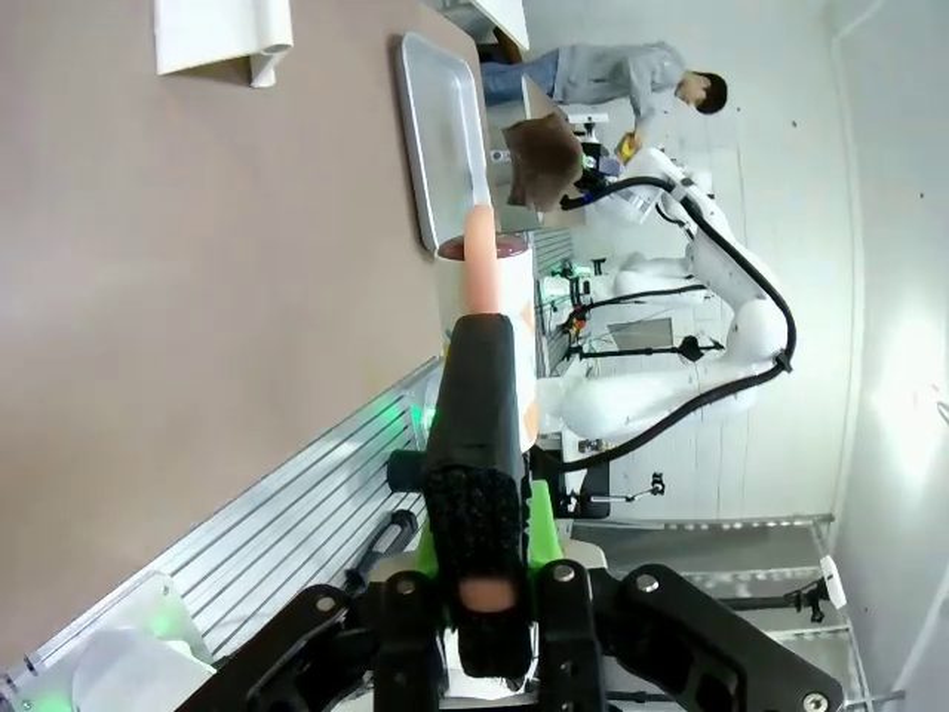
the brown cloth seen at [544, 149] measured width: 10.9 centimeters
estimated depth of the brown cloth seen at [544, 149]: 79.3 centimeters
